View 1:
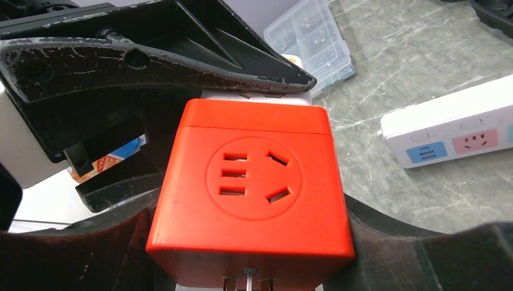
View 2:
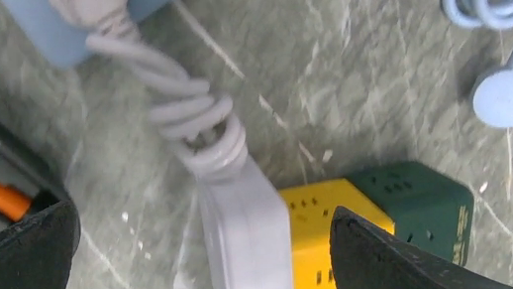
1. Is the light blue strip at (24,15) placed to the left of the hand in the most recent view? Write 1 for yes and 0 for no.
1
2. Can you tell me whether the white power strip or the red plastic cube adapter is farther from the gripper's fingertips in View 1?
white power strip
